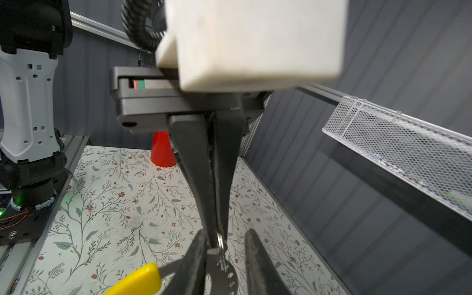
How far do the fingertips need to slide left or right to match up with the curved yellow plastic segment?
left: 4.5 centimetres
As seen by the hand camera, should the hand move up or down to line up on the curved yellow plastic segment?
down
